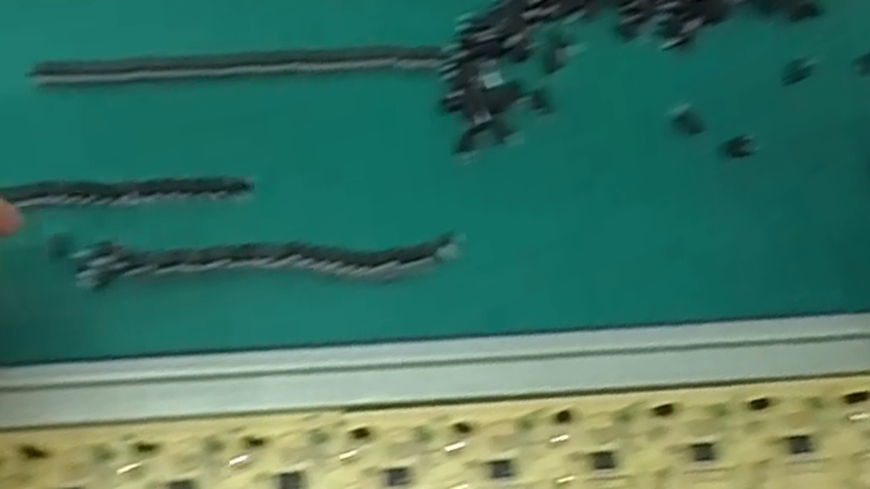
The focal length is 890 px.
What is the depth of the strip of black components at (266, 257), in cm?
30.9
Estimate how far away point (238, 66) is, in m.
0.33
